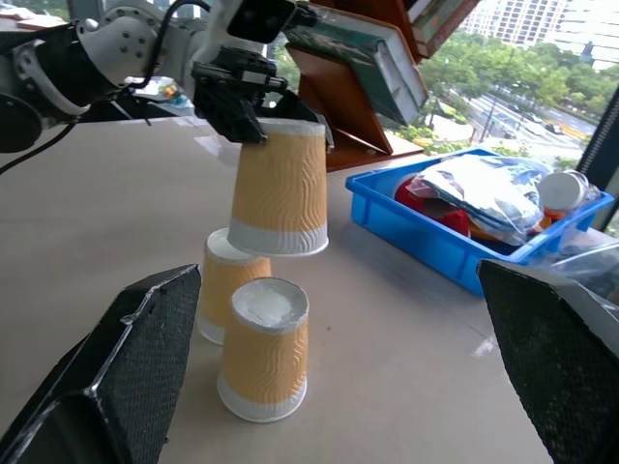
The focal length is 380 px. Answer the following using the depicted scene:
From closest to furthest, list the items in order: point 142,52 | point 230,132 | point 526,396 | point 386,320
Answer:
1. point 526,396
2. point 230,132
3. point 142,52
4. point 386,320

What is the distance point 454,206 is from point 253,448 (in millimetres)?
339

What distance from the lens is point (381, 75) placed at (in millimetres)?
539

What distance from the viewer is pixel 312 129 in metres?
0.245

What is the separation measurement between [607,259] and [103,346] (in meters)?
0.484

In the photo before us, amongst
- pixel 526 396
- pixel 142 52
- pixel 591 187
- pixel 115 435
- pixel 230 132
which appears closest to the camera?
pixel 115 435

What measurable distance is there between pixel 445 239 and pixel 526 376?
35.1 cm

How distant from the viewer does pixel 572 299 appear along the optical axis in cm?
6.9

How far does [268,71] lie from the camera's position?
11.46 inches

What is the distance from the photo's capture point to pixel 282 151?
0.239m

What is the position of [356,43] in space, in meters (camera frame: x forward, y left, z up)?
(0.535, -0.074, 0.267)

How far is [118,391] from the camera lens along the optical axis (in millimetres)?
60

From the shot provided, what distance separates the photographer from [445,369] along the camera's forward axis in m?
0.330

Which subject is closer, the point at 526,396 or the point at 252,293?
the point at 526,396

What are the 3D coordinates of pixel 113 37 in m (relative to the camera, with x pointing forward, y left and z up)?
(0.313, 0.158, 0.162)

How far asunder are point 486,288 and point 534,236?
41.9 centimetres

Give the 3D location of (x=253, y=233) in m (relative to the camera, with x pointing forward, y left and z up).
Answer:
(0.255, 0.033, -0.001)

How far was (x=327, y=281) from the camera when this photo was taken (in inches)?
16.54

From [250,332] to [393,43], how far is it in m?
0.451

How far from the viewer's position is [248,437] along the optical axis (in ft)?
0.859

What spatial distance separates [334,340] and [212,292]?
0.119 meters

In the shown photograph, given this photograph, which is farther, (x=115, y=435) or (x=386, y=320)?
(x=386, y=320)

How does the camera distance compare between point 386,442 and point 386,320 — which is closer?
point 386,442
